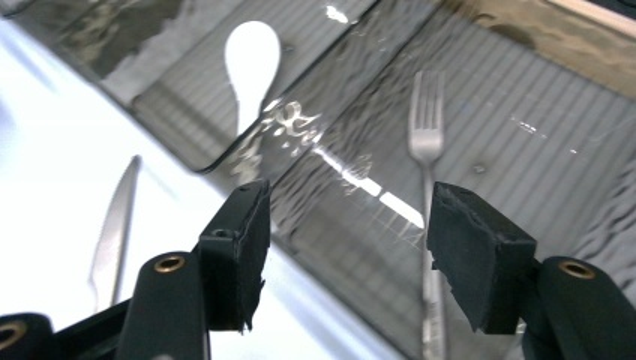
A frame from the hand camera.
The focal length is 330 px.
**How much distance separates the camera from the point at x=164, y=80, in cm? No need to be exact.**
28cm

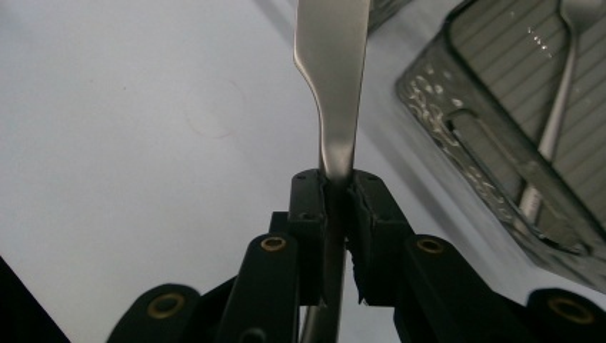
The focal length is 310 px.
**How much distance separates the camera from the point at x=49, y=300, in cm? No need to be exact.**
20cm

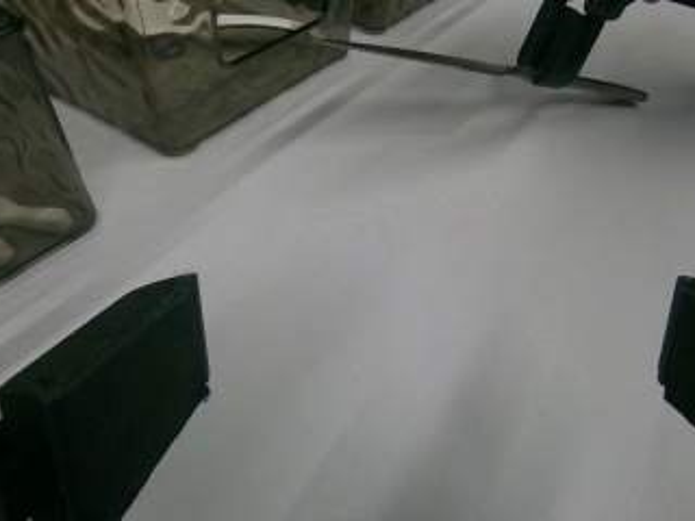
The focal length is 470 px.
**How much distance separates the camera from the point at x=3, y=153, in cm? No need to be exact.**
16cm

